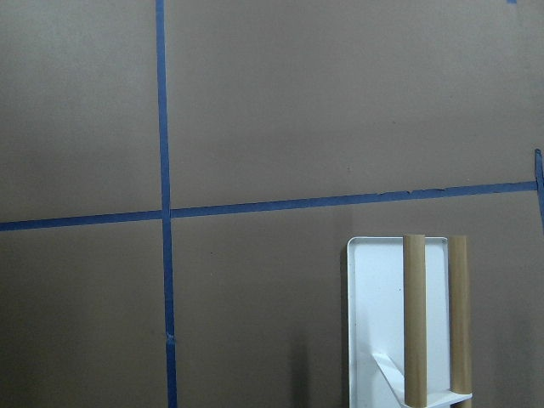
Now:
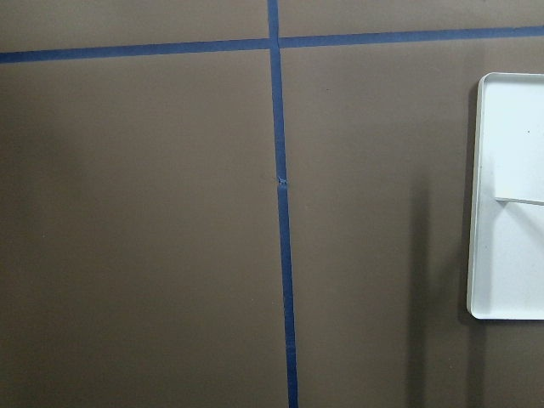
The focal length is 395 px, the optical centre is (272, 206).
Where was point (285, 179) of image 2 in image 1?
[172, 335]
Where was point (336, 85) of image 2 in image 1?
[219, 249]
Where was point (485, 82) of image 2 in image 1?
[352, 244]
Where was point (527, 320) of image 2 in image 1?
out of view
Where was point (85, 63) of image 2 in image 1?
[11, 234]
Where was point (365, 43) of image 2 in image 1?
[244, 212]
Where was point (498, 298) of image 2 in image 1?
out of view
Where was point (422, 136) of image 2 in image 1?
[298, 294]
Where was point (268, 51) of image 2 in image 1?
[160, 221]
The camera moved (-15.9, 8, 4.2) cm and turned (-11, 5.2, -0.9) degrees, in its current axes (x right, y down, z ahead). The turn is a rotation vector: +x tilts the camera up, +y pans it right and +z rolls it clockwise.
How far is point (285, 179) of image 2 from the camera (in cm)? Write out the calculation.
Match in image 1: (172, 335)
Lens distortion: small
Corrected for the turn = (172, 335) rotated by (11, -5.2, 0.9) degrees = (137, 256)
Parallax in x = 137 − 285 = -148 px
Pixels from centre = 137 − 272 = -135 px
Depth = (focal length × move right − pixels from centre × move ahead) / parallax = (395 × (-15.9) − (-135) × 4.2) / (-148) = (-6280.5 − (-567)) / (-148) = -5713.5 / (-148) = 38.6 cm
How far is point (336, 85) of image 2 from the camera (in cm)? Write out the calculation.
Match in image 1: (219, 249)
Lens distortion: small
Corrected for the turn = (219, 249) rotated by (11, -5.2, 0.9) degrees = (182, 172)
Parallax in x = 182 − 336 = -154 px
Pixels from centre = 182 − 272 = -90 px
Depth = (focal length × move right − pixels from centre × move ahead) / parallax = (395 × (-15.9) − (-90) × 4.2) / (-154) = (-6280.5 − (-378)) / (-154) = -5902.5 / (-154) = 38.3 cm
